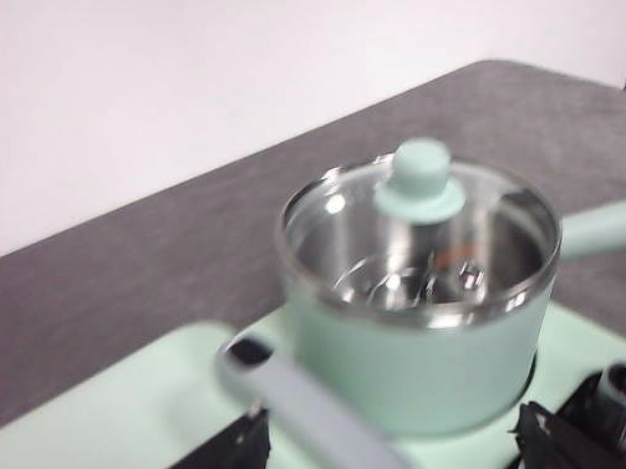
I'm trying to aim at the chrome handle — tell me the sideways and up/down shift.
That's 2.2cm to the left and 7.0cm down.
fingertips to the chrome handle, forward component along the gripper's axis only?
The chrome handle: 9.0cm.
